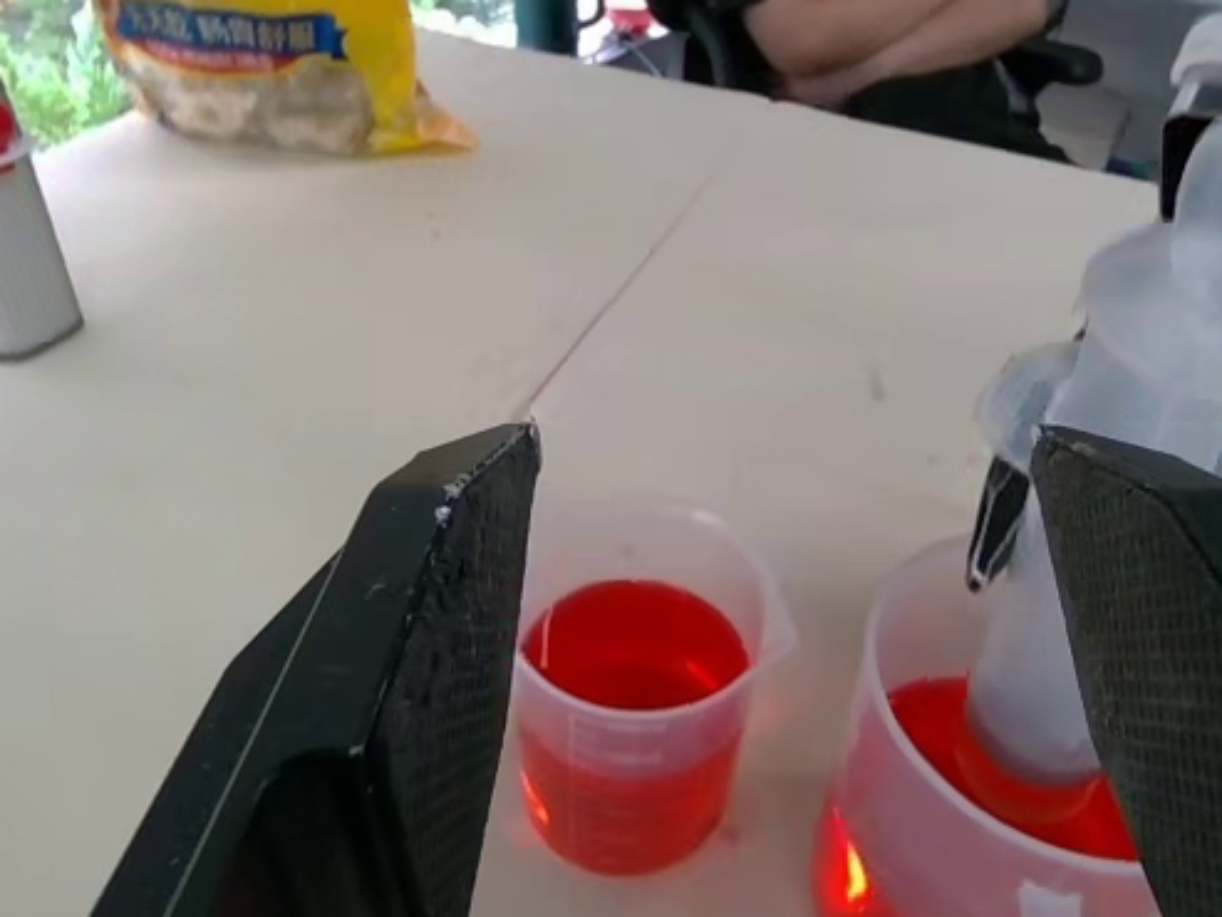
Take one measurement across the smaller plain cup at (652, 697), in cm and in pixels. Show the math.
Real size ≈ 10.5 cm
Edges: (637, 873), (669, 501)
Apparent size = sqrt((669 - 637)^2 + (873 - 501)^2) = 373 px
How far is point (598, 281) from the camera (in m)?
0.53
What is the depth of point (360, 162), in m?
0.62
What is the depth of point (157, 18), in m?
0.56
